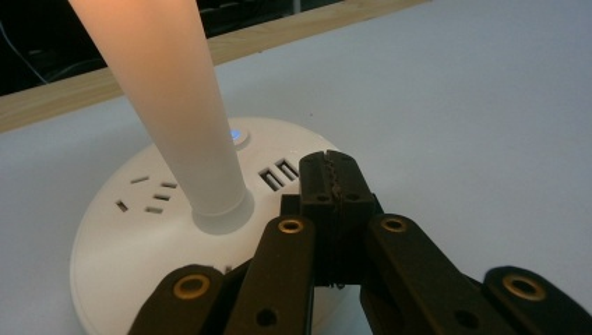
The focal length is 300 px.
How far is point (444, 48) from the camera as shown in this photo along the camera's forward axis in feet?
0.831

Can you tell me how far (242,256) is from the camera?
0.354 feet

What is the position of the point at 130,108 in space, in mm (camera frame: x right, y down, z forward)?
(-121, -44, 220)

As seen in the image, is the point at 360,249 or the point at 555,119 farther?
the point at 555,119

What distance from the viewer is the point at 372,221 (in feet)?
0.240

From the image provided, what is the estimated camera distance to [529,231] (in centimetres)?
14.0

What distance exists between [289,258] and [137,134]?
179mm

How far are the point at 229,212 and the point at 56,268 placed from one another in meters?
0.099

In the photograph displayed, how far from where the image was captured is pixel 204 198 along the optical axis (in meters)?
0.102

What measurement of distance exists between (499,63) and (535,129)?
0.253 feet

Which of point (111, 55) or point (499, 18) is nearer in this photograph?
point (111, 55)

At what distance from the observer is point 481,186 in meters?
0.158

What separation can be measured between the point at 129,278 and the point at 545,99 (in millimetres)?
260

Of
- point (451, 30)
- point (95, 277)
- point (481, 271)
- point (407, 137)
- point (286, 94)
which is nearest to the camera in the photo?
point (95, 277)

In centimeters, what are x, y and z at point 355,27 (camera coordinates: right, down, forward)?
(5.6, -13.3, 28.7)

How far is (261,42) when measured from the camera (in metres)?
0.306

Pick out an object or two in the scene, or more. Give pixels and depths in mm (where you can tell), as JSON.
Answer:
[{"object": "pale stem", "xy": [173, 105], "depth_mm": 73}, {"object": "small blue-lit button", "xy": [235, 136]}]

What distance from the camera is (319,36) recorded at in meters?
0.278
